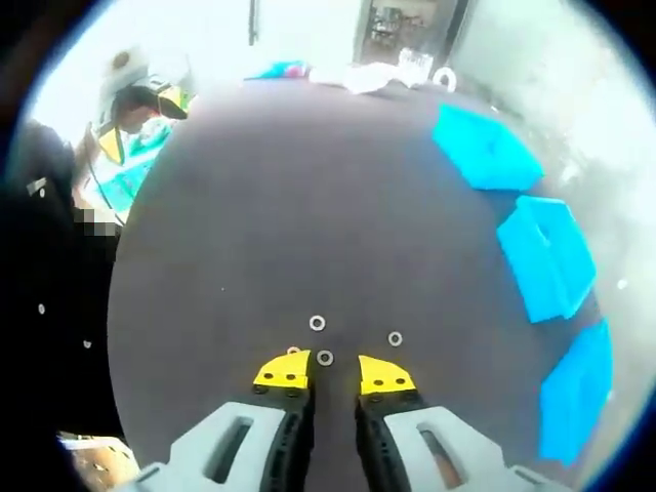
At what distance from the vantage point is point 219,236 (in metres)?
0.152

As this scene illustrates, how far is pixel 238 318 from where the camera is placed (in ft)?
0.415

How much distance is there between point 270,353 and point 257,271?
0.185ft

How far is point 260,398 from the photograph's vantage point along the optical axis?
6.1 cm

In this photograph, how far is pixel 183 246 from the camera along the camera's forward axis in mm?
143

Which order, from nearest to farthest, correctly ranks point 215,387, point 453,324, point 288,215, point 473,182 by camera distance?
point 215,387, point 453,324, point 288,215, point 473,182

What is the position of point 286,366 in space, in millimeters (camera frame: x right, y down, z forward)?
(-23, 50, 84)

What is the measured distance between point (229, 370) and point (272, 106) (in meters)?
0.322

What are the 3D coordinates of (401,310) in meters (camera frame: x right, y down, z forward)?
(0.043, 0.040, 0.142)

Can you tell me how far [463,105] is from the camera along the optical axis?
0.390m

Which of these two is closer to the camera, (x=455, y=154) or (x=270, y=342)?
(x=270, y=342)

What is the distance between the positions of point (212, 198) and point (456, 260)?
22.1 cm

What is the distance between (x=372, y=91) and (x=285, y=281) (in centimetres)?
37.0

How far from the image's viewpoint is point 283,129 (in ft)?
0.730

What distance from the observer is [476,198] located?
20.9cm

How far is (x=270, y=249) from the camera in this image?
0.152m

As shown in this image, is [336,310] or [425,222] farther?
[425,222]

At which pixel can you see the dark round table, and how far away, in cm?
(308,205), 17.3 cm
